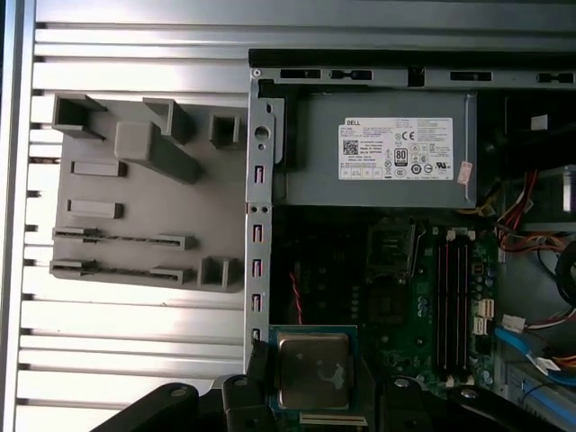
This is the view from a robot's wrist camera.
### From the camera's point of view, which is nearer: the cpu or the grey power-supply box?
The cpu.

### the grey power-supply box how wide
7.8 cm.

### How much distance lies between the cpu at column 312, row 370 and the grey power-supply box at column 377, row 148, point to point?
15.4 cm.

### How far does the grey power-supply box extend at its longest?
12.2 cm.

